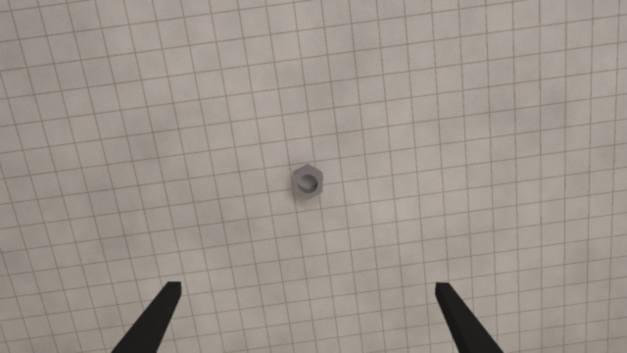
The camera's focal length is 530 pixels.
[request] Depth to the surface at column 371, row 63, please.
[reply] 11 inches
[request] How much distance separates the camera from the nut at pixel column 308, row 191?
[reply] 11 inches
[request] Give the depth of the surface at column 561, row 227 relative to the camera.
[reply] 12 inches
